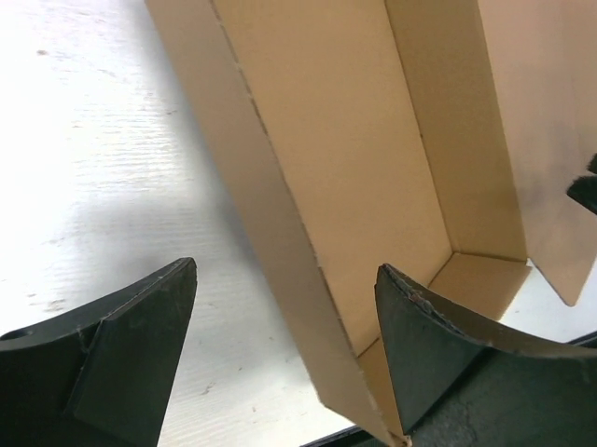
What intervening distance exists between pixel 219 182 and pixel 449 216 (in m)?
0.190

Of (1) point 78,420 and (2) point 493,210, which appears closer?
(1) point 78,420

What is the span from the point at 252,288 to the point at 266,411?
0.296 ft

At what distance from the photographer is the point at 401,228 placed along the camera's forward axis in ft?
0.903

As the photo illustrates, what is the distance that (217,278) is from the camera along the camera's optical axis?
0.762ft

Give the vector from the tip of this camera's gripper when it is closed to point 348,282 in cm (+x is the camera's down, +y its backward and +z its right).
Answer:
(2.0, -9.6, 4.0)

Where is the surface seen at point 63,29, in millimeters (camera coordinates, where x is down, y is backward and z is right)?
(-101, -184, -118)

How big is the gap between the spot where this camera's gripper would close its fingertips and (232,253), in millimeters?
93

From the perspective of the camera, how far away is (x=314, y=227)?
0.743 feet

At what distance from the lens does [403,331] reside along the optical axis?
0.359 feet

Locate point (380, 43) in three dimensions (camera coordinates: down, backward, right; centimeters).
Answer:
(-12.9, -25.5, 5.9)

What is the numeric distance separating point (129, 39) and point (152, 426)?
0.625ft

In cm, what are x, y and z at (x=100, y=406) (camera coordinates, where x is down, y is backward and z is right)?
(3.9, -8.0, -4.3)

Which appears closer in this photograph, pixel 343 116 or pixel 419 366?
pixel 419 366

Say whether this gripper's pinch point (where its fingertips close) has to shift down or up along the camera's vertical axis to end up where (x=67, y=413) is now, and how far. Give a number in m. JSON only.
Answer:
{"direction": "down", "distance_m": 0.019}

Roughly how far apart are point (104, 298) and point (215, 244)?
0.129 metres

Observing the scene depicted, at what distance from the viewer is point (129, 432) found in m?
0.094

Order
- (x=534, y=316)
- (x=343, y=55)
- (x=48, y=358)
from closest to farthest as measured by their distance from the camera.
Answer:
(x=48, y=358) → (x=343, y=55) → (x=534, y=316)

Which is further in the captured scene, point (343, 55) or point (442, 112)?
point (442, 112)

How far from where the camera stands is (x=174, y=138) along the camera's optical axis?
21.3cm

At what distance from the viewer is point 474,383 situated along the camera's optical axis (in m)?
0.065

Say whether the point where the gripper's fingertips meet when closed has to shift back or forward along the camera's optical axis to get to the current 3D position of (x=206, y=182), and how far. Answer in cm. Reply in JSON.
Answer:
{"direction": "forward", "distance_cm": 7.4}

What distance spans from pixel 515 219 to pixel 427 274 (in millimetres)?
76

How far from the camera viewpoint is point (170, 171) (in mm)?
213

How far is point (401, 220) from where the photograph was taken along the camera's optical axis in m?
0.275

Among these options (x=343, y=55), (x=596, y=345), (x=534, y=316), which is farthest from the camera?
(x=596, y=345)

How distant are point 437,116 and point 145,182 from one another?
0.207 m
